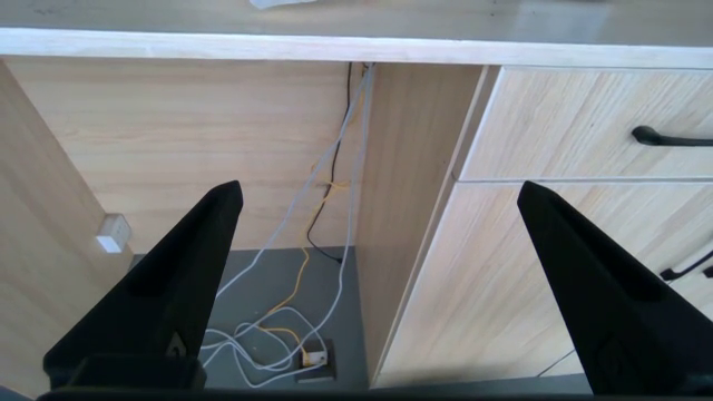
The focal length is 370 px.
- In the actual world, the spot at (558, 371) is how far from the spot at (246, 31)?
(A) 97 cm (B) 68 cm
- (A)
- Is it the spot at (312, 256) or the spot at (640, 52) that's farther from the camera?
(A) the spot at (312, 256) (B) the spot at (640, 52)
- (A)
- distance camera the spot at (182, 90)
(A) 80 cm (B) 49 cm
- (A)
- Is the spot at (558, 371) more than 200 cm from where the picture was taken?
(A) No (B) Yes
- (A)
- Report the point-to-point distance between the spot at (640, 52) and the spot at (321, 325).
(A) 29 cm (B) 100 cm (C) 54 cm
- (B)
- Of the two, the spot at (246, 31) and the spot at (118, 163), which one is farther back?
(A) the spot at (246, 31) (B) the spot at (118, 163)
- (B)
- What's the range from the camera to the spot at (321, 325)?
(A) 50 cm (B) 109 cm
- (B)
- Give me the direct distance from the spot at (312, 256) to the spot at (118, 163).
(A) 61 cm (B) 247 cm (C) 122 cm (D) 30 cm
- (A)
